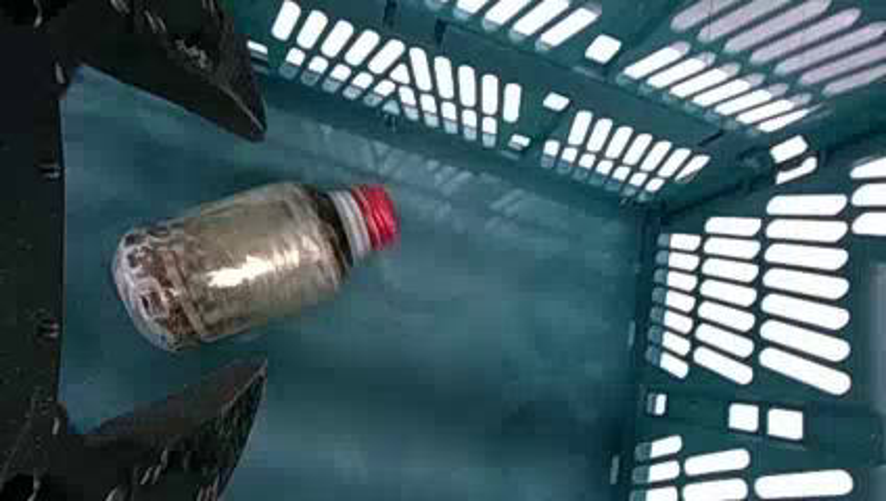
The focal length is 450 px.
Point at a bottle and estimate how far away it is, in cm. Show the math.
Pixel: (237, 261)
Opposite edges: (122, 301), (394, 210)
Span in pixels = √((394 − 122)² + (301 − 210)²) = 287 px
True span ≈ 14.0 cm
Distance from the camera = focal length × true span / span in pixels = 450 × 14.0 / 287 = 22.0 cm
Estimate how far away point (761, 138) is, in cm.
22.9
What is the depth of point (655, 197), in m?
0.329
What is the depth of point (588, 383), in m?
0.322
